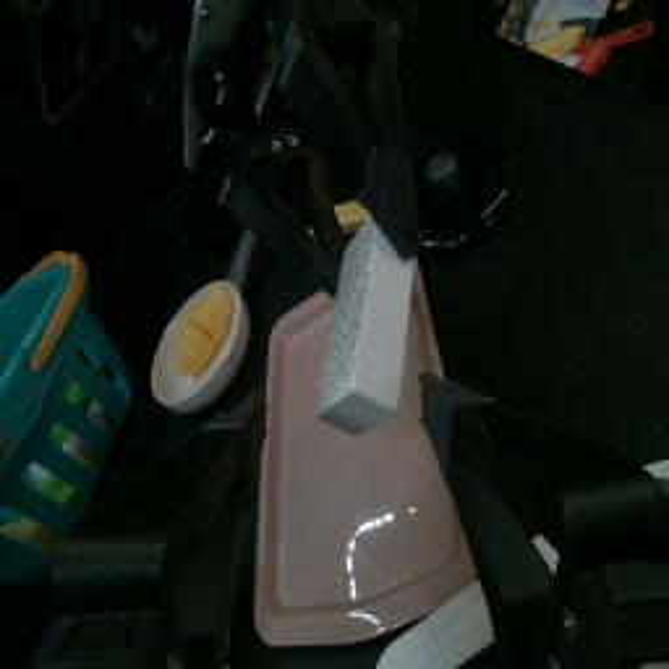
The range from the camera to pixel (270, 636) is two hundred eighty-two millimetres.
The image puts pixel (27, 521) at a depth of four hundred nine millimetres.
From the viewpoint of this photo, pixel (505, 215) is three hundred eighty-four millimetres away.
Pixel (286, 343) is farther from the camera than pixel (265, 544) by one hundred twenty millimetres.
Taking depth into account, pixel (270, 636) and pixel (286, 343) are two hundred seventeen millimetres apart.
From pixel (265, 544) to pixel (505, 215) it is three hundred six millimetres.
